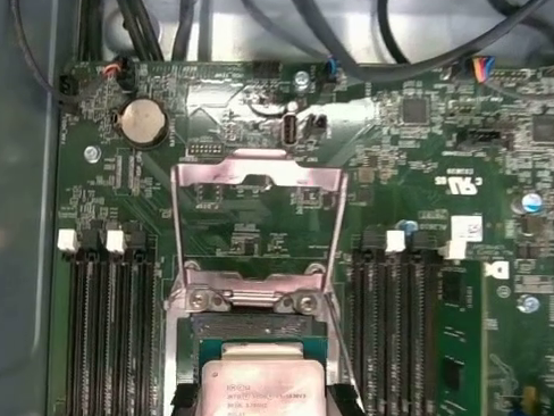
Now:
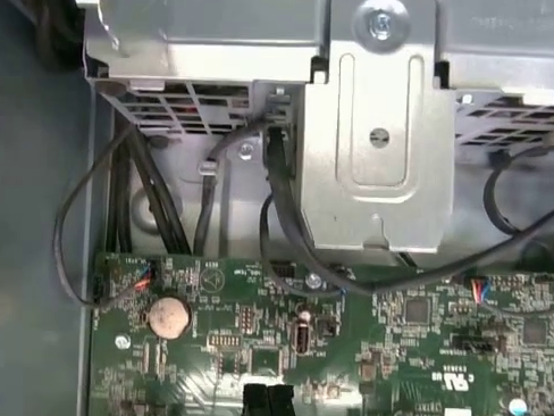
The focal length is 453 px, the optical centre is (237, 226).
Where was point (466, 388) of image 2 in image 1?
[473, 192]
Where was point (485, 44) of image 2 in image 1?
out of view
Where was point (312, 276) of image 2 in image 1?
[299, 75]
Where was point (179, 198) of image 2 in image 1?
[156, 19]
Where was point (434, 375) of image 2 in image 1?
[437, 179]
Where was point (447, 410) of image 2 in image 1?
[454, 218]
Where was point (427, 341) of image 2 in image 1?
[428, 142]
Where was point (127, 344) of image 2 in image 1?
[98, 156]
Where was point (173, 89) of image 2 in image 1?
out of view
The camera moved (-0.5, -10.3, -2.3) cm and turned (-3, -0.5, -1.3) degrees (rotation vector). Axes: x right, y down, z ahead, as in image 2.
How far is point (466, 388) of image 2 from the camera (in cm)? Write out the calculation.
Match in image 1: (473, 192)
Lens distortion: small
With the camera's turn undone = (473, 192) rotated by (3, 0.5, 1.3) degrees = (480, 173)
Disparity in y = 173 - 388 = -215 px
Pixels from centre = 173 - 226 = -53 px
Depth = (focal length * move down - pixels from centre * move ahead) / disparity = (453 * (-10.3) - (-53) * (-2.3)) / (-215) = (-4665.9 - 121.9) / (-215) = -4787.8 / (-215) = 22.3 cm
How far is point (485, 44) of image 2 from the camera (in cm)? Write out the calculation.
Match in image 1: out of view, so can't triangulate
Depth: about 14.4 cm
